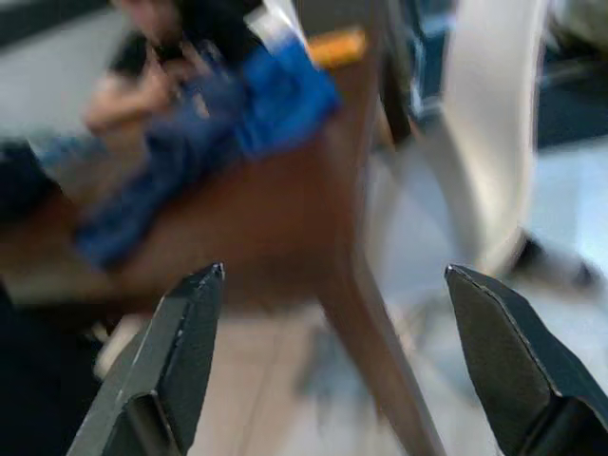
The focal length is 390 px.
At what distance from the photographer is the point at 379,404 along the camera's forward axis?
1.427 feet

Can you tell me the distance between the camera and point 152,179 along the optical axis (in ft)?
1.463

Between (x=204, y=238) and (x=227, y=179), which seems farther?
(x=227, y=179)

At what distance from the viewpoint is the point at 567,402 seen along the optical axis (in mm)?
65

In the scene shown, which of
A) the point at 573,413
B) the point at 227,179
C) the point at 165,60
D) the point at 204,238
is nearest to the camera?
the point at 573,413

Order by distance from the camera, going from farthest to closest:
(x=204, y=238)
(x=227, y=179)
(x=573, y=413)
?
(x=227, y=179) → (x=204, y=238) → (x=573, y=413)

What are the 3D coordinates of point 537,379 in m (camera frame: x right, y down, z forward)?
(0.043, 0.028, 0.070)

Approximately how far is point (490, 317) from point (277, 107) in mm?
441

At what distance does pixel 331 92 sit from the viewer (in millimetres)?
488

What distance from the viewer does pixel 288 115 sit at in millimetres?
479

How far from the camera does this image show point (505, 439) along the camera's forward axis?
0.080 meters

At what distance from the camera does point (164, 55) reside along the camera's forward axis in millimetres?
918

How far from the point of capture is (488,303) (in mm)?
88

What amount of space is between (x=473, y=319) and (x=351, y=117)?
372mm

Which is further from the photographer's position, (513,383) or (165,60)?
(165,60)

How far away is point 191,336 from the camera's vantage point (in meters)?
0.082

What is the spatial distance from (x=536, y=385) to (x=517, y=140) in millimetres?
485

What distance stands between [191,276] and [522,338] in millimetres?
77

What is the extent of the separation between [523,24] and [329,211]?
0.355 m

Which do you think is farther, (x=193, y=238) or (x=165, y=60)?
(x=165, y=60)

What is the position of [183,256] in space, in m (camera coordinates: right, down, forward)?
(-0.110, 0.030, 0.355)

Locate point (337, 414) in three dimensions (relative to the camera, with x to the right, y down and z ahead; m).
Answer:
(0.084, 0.458, 0.921)
